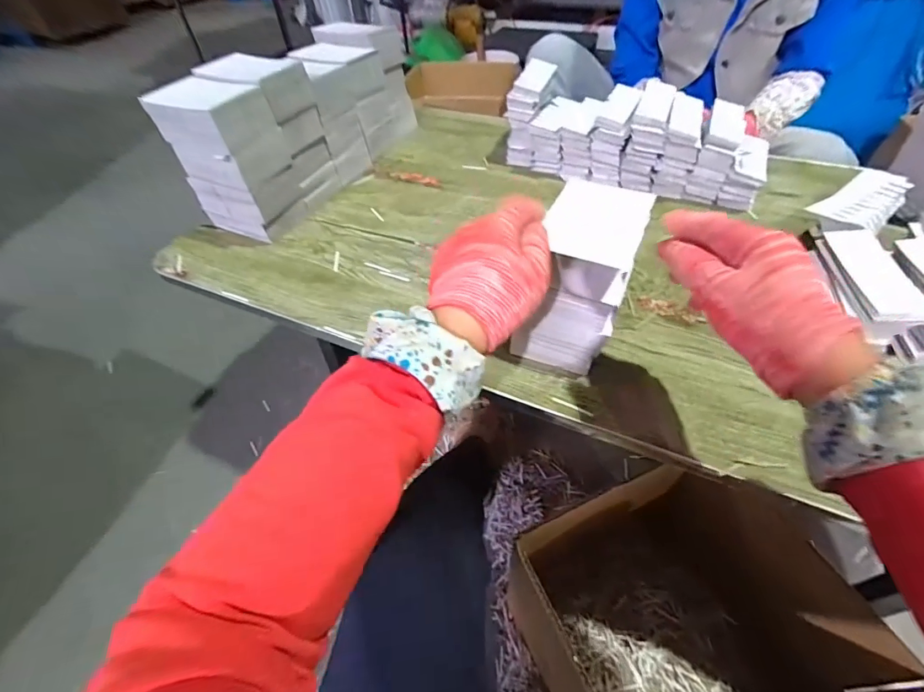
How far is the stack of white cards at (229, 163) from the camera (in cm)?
56.8
